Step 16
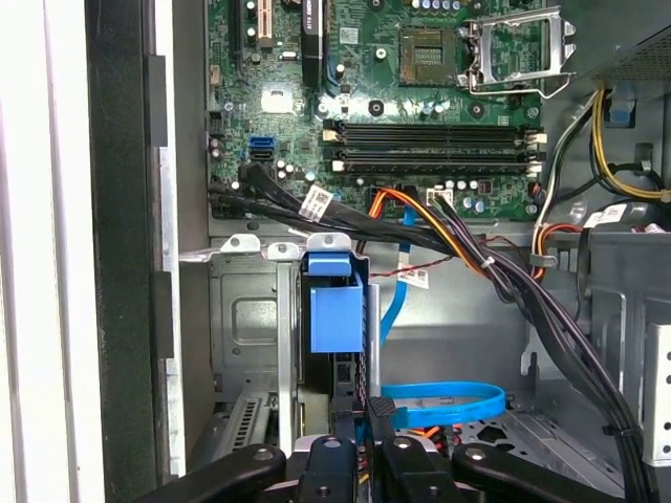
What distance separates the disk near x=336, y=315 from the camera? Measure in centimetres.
16.5 cm.
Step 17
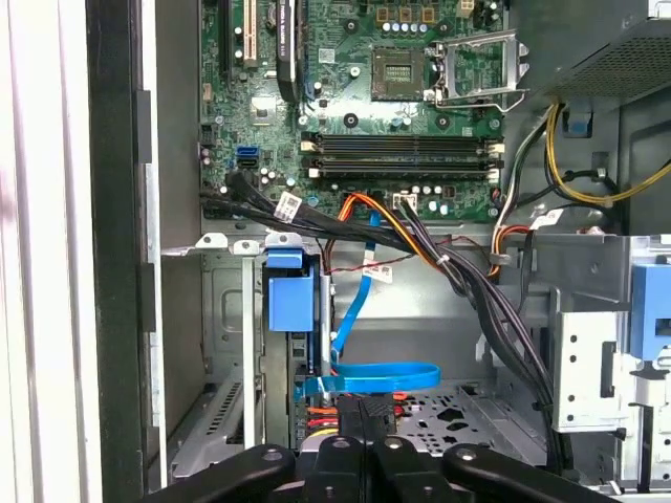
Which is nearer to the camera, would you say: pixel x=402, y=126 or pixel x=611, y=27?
Pixel x=611, y=27.
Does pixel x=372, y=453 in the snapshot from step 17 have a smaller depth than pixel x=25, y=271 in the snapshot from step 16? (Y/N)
Y.
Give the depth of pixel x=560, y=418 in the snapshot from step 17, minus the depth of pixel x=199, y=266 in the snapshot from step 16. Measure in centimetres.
-7.4 cm.
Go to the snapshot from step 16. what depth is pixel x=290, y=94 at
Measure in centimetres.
29.7 cm.
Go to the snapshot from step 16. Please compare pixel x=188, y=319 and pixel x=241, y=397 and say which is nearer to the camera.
Pixel x=188, y=319.
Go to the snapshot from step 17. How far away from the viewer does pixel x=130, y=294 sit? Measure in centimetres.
18.1 cm.
